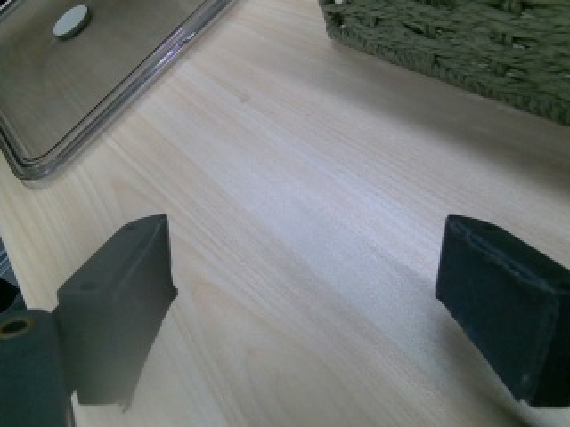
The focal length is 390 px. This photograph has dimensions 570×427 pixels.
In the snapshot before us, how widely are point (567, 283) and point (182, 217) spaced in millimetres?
145

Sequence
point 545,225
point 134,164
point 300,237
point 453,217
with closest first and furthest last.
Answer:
point 453,217 < point 545,225 < point 300,237 < point 134,164

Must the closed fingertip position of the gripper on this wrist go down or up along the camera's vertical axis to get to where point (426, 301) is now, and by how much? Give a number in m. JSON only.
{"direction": "down", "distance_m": 0.020}

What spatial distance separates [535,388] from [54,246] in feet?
0.69

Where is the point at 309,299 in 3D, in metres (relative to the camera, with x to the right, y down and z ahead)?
(0.008, 0.030, 0.137)

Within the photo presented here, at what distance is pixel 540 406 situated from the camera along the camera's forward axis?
7.0 centimetres

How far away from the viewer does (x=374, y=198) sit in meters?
0.15

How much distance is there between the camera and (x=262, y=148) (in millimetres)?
178

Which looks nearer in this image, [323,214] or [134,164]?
[323,214]

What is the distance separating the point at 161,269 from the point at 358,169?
0.09 m

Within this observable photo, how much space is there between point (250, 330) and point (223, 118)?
11.0cm

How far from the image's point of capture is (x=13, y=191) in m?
0.23

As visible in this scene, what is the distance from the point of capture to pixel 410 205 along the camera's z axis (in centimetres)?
14.0

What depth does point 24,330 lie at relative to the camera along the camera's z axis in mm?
61

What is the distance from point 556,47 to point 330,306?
10.5 centimetres

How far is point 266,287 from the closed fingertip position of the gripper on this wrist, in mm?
39

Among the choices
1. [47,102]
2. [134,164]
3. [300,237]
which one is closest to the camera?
[300,237]

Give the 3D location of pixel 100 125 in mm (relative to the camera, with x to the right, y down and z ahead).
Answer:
(-113, -54, 231)

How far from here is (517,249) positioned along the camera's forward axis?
0.08 m

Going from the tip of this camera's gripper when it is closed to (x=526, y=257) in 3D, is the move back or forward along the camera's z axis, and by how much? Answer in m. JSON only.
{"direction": "back", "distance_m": 0.038}

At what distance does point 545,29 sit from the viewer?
0.11 meters

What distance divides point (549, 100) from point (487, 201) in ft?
0.13

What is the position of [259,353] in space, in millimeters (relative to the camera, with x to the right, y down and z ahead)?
(-9, 49, 134)

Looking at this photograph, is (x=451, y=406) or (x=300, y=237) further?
(x=300, y=237)

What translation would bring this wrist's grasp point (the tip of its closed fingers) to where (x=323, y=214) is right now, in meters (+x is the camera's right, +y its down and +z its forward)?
(0.010, -0.008, 0.038)

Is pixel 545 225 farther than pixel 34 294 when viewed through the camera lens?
No

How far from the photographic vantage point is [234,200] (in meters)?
0.17
